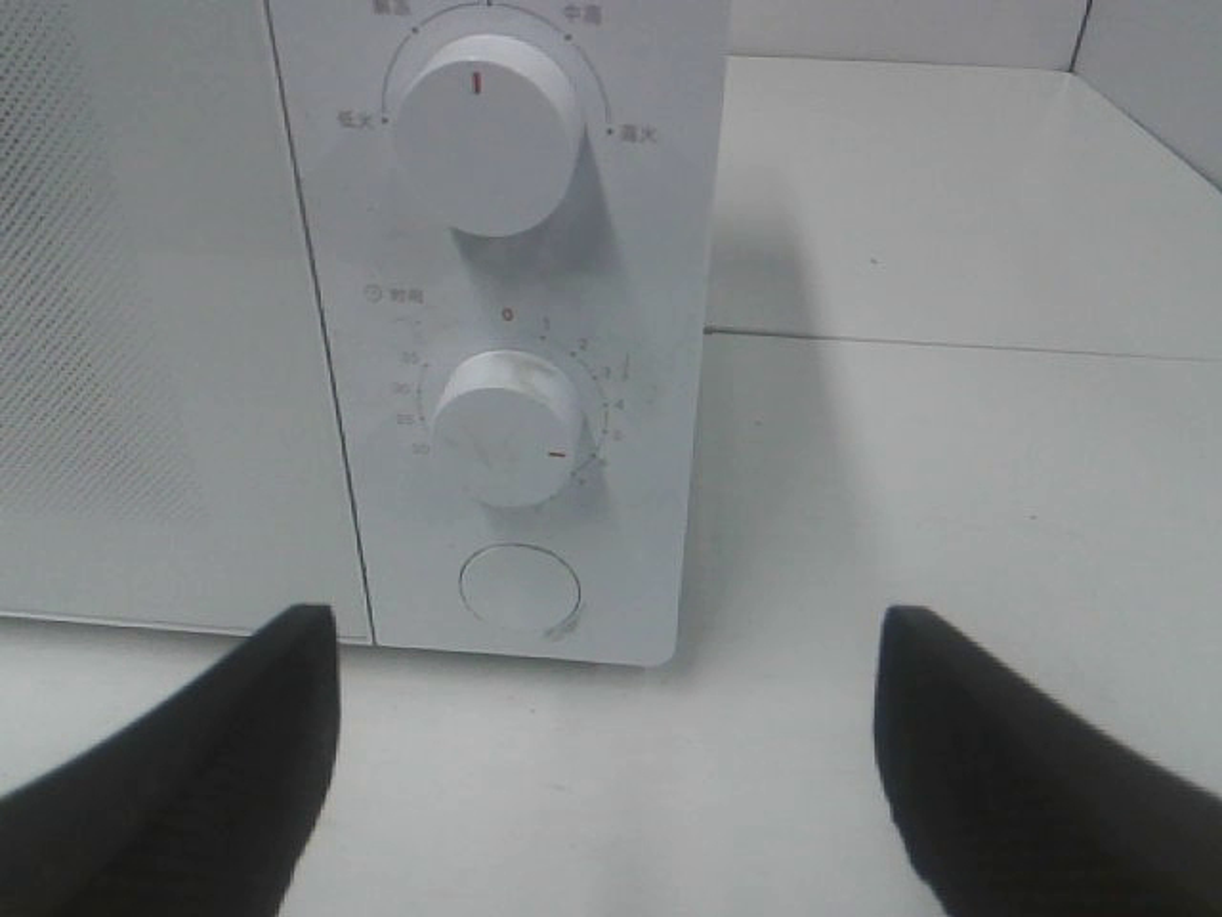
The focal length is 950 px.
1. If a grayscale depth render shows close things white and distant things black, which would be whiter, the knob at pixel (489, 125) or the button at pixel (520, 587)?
The knob
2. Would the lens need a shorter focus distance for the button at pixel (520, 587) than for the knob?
No
